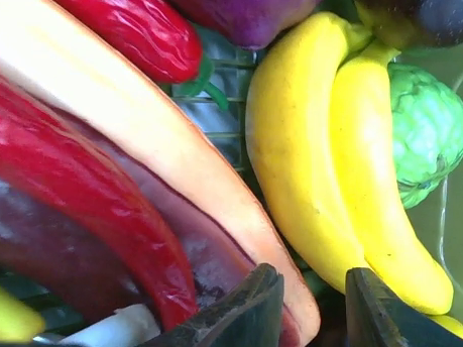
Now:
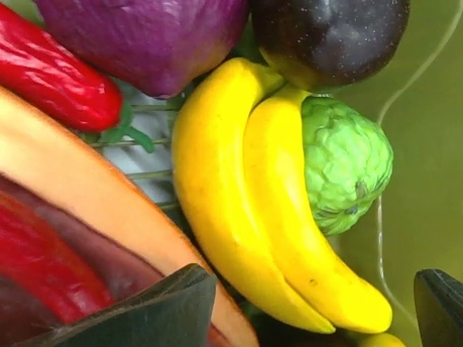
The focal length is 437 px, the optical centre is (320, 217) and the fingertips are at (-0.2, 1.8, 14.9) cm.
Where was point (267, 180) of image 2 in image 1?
[354, 145]
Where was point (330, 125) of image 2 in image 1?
[414, 91]
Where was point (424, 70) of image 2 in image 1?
out of view
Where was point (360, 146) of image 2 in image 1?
[445, 116]
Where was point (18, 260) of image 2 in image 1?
[105, 213]
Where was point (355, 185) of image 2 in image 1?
[437, 157]
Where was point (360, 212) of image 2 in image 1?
[432, 187]
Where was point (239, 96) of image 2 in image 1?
[327, 53]
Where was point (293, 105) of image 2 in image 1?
[381, 66]
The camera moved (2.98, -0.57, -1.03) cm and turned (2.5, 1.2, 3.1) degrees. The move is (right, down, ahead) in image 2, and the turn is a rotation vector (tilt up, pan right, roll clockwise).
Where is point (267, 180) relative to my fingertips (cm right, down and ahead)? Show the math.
Same point in image 1: (354, 145)
Lens distortion: small
Corrected for the turn = (354, 145) rotated by (-2.5, -1.2, -3.1) degrees = (341, 163)
Shift in x = 341 − 267 = 74 px
Pixels from centre = 341 − 320 = 21 px
Depth = (focal length × move right − pixels from centre × move ahead) ÷ shift = (437 × 2.98 − 21 × (-1.03)) ÷ 74 = (1302.26 − (-21.63)) ÷ 74 = 1323.89 ÷ 74 = 17.9 cm
Right of the camera = (x − centre x) × depth ÷ focal length = (267 − 320) × 17.9 ÷ 437 = -2.2 cm
Down from the camera = (y − centre y) × depth ÷ focal length = (180 − 217) × 17.9 ÷ 437 = -1.5 cm
From the fingertips = (right, down, depth) − fingertips = (-2.2, -1.5, 17.9) − (-0.2, 1.8, 14.9) = (-2.0, -3.3, 3.0) cm
Would the fingertips close on that exact spot? no
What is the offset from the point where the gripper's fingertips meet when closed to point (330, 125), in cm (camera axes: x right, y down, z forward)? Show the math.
Same point in image 1: (414, 91)
Lens distortion: small
Corrected for the turn = (414, 91) rotated by (-2.5, -1.2, -3.1) degrees = (397, 107)
Shift in x = 397 − 330 = 67 px
Pixels from centre = 397 − 320 = 77 px
Depth = (focal length × move right − pixels from centre × move ahead) ÷ shift = (437 × 2.98 − 77 × (-1.03)) ÷ 67 = (1302.26 − (-79.31)) ÷ 67 = 1381.57 ÷ 67 = 20.6 cm
Right of the camera = (x − centre x) × depth ÷ focal length = (330 − 320) × 20.6 ÷ 437 = 0.5 cm
Down from the camera = (y − centre y) × depth ÷ focal length = (125 − 217) × 20.6 ÷ 437 = -4.3 cm
From the fingertips = (right, down, depth) − fingertips = (0.5, -4.3, 20.6) − (-0.2, 1.8, 14.9) = (0.7, -6.1, 5.7) cm
Would the fingertips close on that exact spot? no
